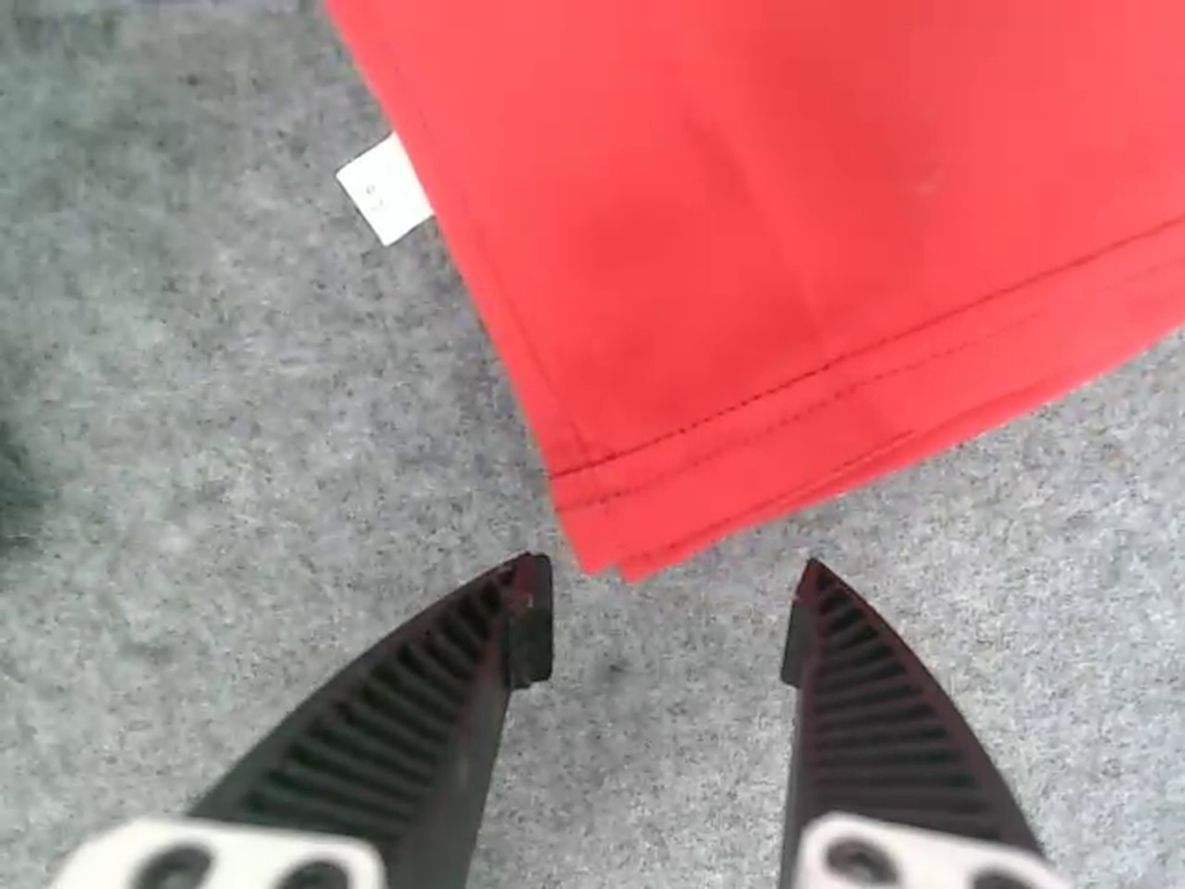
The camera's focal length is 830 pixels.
> Width across the white tag @ (386, 189), please. In inches, please.
0.4
